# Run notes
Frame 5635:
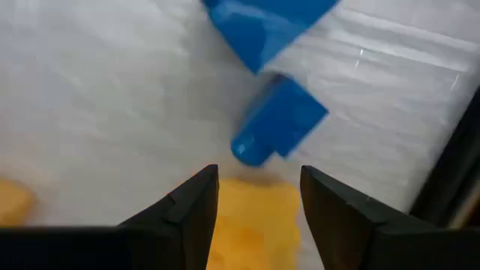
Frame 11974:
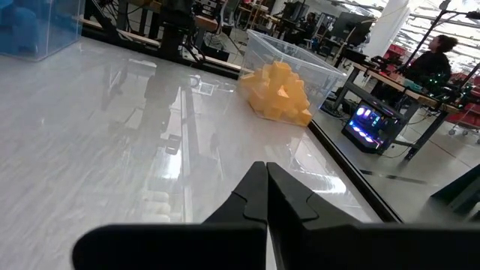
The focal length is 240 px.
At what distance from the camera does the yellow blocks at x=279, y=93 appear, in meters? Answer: 0.531 meters.
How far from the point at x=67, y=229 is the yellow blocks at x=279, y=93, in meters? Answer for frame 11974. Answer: 0.440 meters.
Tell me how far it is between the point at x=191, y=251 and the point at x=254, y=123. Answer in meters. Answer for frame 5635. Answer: 0.088 meters.
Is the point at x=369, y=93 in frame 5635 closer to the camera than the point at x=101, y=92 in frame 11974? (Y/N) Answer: Y.
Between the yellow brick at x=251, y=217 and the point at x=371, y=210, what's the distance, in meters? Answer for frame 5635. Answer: 0.089 meters.
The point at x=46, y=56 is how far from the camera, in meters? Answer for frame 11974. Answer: 0.444 meters.
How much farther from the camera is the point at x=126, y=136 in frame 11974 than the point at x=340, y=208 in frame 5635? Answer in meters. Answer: 0.237 meters.
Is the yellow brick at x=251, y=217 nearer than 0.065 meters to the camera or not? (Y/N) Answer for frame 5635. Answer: N.
